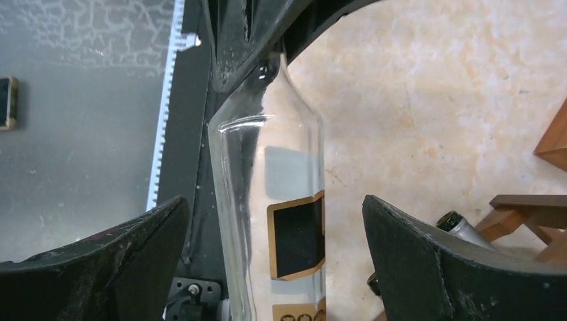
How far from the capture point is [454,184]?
13.51 inches

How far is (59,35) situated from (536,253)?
0.701 meters

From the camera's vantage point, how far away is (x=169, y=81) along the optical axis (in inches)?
15.80

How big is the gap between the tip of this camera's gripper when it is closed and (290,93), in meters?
0.061

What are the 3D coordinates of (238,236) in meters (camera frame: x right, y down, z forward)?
(-0.024, 0.039, 0.152)

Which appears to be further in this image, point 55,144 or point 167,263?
point 55,144

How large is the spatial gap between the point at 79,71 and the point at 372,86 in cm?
41.8

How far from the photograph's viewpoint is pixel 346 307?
34.5 centimetres

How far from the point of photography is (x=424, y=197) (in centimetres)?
34.6

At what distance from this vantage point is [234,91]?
0.170 metres

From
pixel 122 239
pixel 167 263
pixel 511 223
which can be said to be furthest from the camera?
pixel 511 223

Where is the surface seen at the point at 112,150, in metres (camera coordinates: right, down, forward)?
(-0.240, -0.016, 0.402)

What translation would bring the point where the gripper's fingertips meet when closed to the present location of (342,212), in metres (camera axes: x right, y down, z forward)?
(0.076, 0.041, 0.208)

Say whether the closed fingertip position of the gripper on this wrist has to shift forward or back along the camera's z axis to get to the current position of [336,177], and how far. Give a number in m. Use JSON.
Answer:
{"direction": "forward", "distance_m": 0.214}

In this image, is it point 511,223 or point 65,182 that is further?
point 65,182

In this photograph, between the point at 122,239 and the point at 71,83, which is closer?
the point at 122,239

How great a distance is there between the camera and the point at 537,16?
351 mm

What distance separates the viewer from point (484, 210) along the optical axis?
336 millimetres

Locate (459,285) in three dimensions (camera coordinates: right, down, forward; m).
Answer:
(0.043, 0.030, 0.069)

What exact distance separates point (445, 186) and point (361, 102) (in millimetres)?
143

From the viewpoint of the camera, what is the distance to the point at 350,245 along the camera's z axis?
352 mm

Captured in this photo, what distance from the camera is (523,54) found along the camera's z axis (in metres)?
0.348

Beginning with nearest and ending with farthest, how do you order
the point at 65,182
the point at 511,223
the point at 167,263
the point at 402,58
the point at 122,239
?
the point at 122,239, the point at 167,263, the point at 511,223, the point at 402,58, the point at 65,182

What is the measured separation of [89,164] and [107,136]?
4.8 cm

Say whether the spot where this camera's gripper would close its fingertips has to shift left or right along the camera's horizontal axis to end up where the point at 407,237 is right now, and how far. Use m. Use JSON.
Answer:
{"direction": "right", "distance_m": 0.046}

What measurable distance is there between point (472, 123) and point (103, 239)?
39.2cm

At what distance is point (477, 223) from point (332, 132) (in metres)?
0.201
